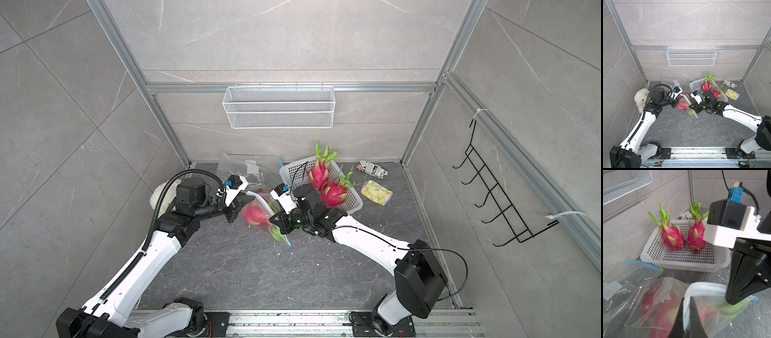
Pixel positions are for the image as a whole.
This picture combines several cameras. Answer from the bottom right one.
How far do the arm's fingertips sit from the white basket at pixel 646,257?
345 millimeters
